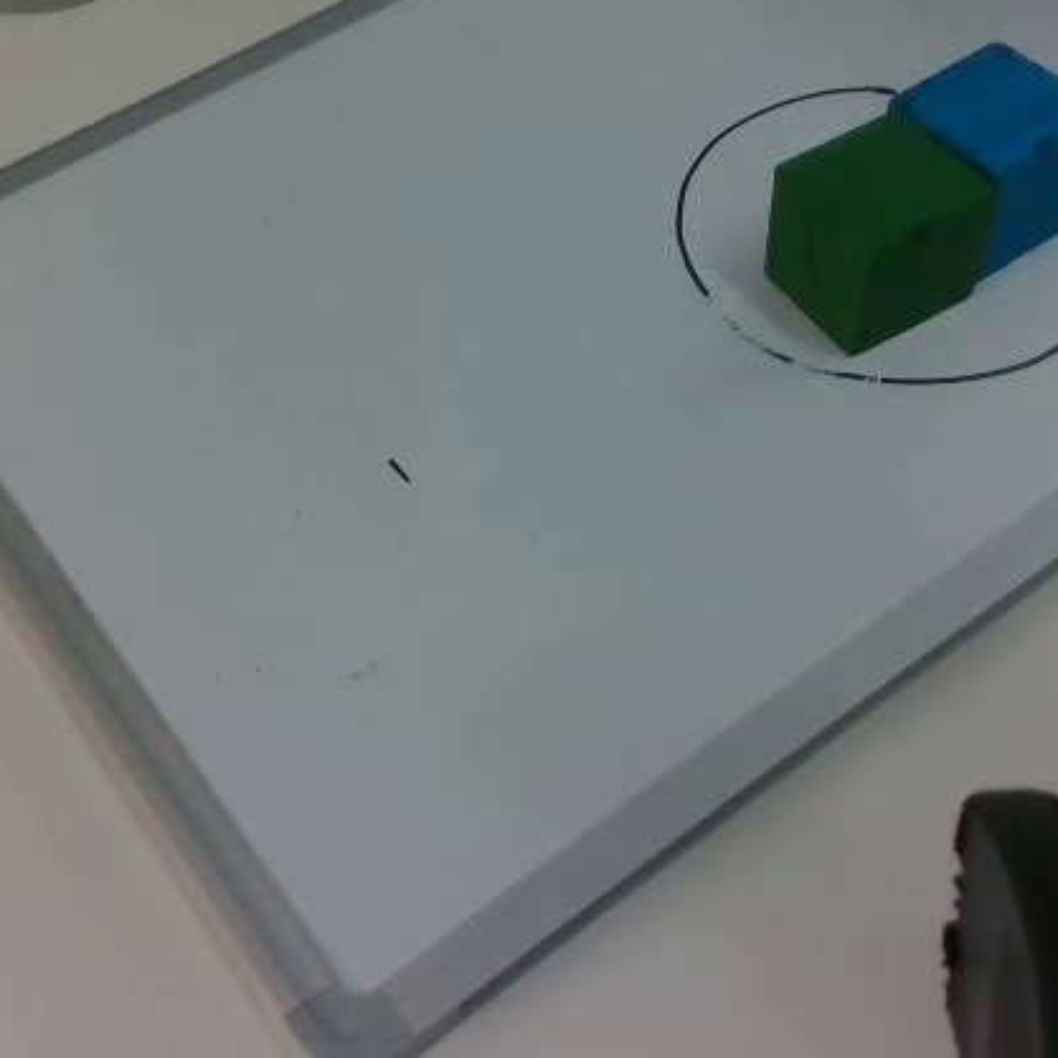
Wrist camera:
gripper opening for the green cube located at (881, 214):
73 millimeters
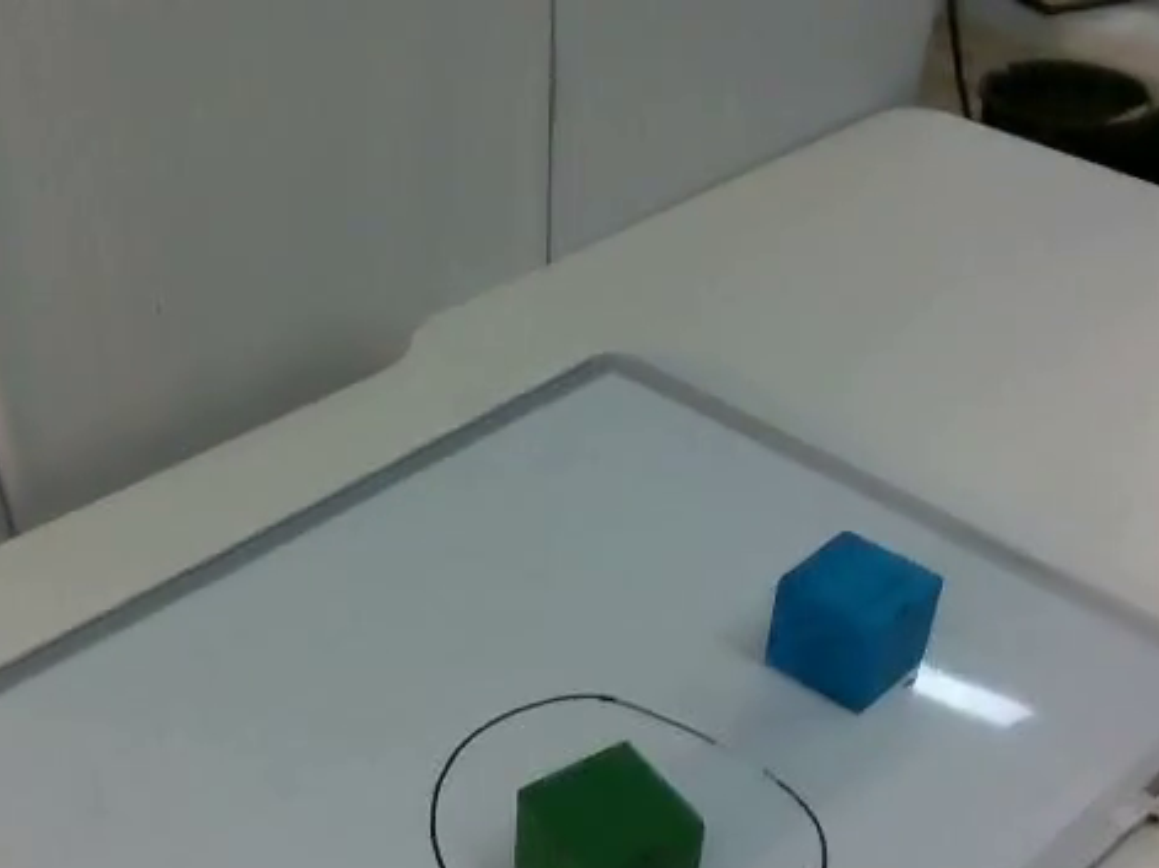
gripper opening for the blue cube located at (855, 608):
72 millimeters
